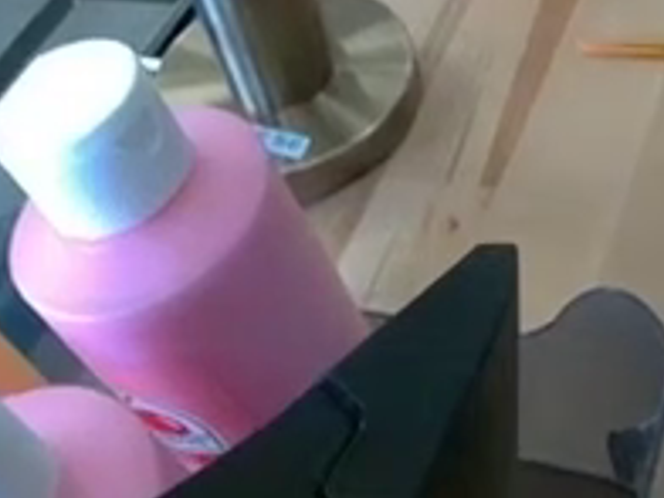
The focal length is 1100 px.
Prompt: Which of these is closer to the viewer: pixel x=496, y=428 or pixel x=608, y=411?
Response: pixel x=496, y=428

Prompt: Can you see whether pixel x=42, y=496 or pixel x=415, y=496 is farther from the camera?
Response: pixel x=42, y=496

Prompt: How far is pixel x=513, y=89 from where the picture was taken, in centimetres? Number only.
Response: 39.1

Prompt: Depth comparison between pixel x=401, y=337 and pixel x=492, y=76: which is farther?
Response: pixel x=492, y=76

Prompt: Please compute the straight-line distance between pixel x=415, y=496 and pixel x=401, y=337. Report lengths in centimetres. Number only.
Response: 2.3

